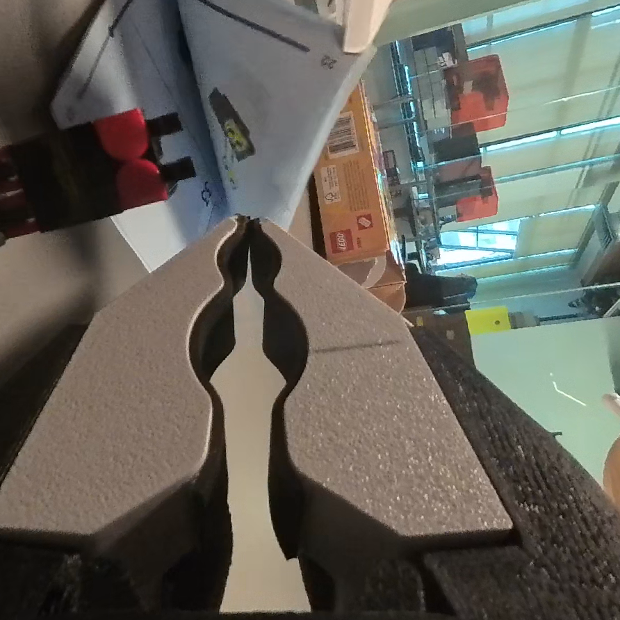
1. So how much further back is pixel (98,276) than pixel (480,395), then? Use mm.
Just about 47 mm.
2. How far does the camera sit from pixel (67,503)? Use mm.
Around 67 mm.
3. 39 mm — is pixel (410,390) closer than that to the camera? Answer yes or no.
no
4. Based on this photo, what's the distance between pixel (410,390) and pixel (30,147)? Use mm.
It comes to 73 mm.
5. Pixel (30,147) or pixel (450,187): which one is farther away from the camera?
Pixel (450,187) is the more distant one.
6. Tell me the distance from the camera to pixel (98,338). Use mm.
Around 91 mm.
